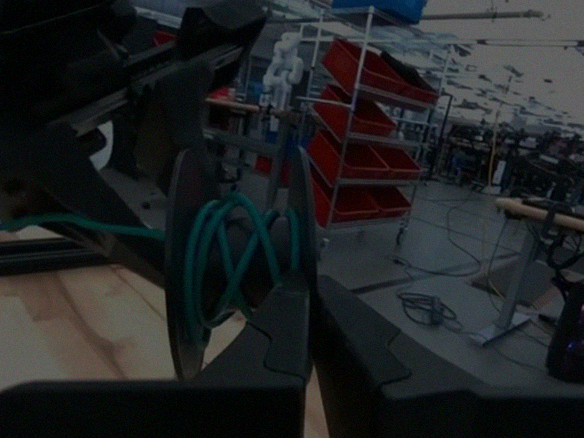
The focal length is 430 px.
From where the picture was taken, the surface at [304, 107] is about 3.34 m away.
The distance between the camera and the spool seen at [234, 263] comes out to 0.12 m.
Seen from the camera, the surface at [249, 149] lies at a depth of 3.70 m.
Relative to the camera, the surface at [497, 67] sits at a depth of 5.30 m.
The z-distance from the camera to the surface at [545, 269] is 2.72 m.
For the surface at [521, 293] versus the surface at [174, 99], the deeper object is the surface at [521, 293].
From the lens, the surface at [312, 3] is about 5.12 m away.
